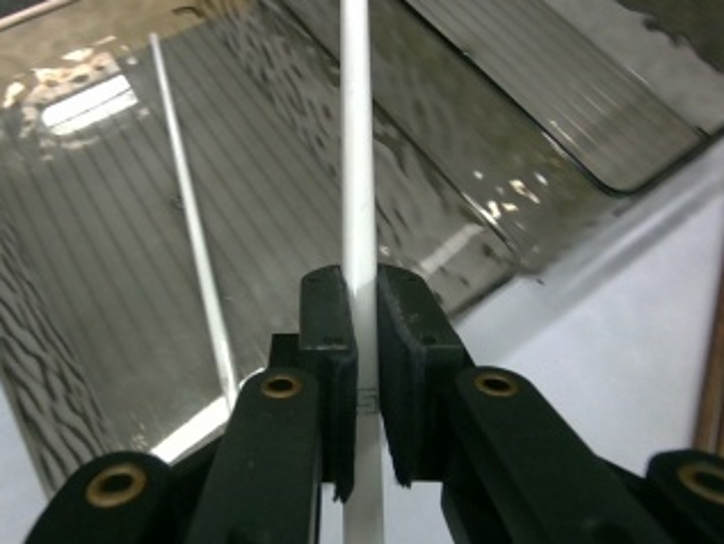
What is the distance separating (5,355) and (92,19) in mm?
220

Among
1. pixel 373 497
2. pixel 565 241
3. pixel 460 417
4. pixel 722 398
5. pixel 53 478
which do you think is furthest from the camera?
pixel 722 398

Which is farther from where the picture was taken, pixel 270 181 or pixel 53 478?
pixel 270 181

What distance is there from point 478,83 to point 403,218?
0.06 metres

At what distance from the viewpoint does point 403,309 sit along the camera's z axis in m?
0.09

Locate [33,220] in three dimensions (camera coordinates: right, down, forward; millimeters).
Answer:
(-162, -25, 230)

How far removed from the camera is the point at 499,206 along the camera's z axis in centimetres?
23.2

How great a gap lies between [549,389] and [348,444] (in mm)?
174

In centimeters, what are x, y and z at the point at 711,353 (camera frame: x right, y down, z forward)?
(16.0, 3.7, 24.2)

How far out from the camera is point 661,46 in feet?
0.95

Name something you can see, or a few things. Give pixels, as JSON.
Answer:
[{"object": "long white plastic chopstick", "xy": [357, 136]}]

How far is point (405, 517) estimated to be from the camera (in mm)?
199

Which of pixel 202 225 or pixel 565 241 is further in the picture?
pixel 202 225

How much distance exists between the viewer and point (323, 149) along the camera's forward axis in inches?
9.78

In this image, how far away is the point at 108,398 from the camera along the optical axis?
20.0 centimetres

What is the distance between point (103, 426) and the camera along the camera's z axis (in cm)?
19.2

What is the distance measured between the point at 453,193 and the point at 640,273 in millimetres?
137

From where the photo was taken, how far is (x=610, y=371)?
0.771 feet
